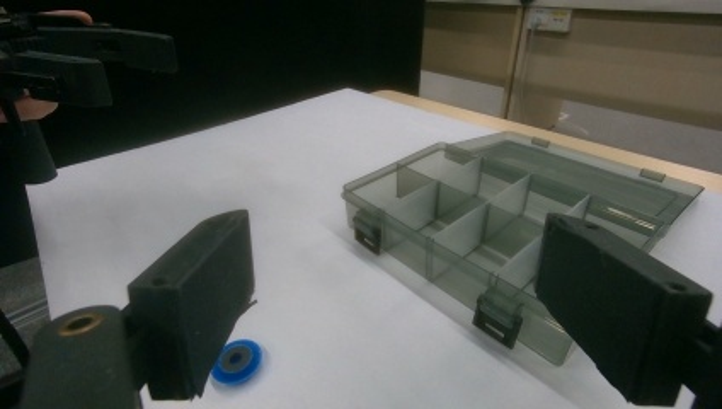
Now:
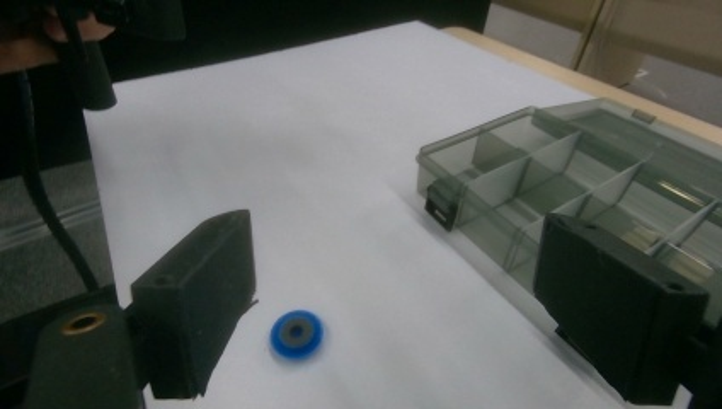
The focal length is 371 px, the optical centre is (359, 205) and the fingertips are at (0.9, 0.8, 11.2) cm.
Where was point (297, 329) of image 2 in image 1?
[236, 356]
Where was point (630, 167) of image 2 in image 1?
[521, 179]
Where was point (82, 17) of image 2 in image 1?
[18, 96]
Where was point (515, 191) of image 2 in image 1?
[434, 214]
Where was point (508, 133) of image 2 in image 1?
[424, 167]
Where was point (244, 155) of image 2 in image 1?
[187, 215]
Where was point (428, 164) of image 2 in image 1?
[352, 199]
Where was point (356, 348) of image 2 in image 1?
[295, 365]
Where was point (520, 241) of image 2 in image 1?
[432, 249]
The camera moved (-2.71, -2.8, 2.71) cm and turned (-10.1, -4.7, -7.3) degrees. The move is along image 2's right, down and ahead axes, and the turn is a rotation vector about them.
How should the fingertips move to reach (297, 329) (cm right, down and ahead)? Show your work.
Same point in image 1: (236, 356)
Lens distortion: small
Without the rotation = (236, 356) rotated by (10.1, 4.7, 7.3) degrees = (261, 268)
Parallax in y = 268 − 329 = -61 px
Pixels from centre = 268 − 205 = 63 px
Depth = (focal length × move down − pixels from centre × move ahead) / parallax = (371 × (-2.8) − 63 × 2.71) / (-61) = (-1038.8 − 170.73) / (-61) = -1209.53 / (-61) = 19.8 cm
Right of the camera = (x − centre x) × depth / focal length = (297 − 359) × 19.8 / 371 = -3.3 cm
Down from the camera = (y − centre y) × depth / focal length = (329 − 205) × 19.8 / 371 = 6.6 cm
Offset = (right, down, depth) − fingertips = (-3.3, 6.6, 19.8) − (0.9, 0.8, 11.2) = (-4.2, 5.8, 8.6) cm
Between the fingers? no
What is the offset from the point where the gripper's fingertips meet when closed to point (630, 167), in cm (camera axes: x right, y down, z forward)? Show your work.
Same point in image 1: (521, 179)
Lens distortion: small
Without the rotation = (521, 179) rotated by (10.1, 4.7, 7.3) degrees = (570, 134)
Parallax in x = 570 − 630 = -60 px
Pixels from centre = 570 − 359 = 211 px
Depth = (focal length × move right − pixels from centre × move ahead) / parallax = (371 × (-2.71) − 211 × 2.71) / (-60) = (-1005.41 − 571.81) / (-60) = -1577.22 / (-60) = 26.3 cm
Right of the camera ≈ 19.5 cm
Down from the camera ≈ -2.7 cm
Offset = (right, down, depth) − fingertips = (19.5, -2.7, 26.3) − (0.9, 0.8, 11.2) = (18.6, -3.5, 15.1) cm
Between the fingers? no
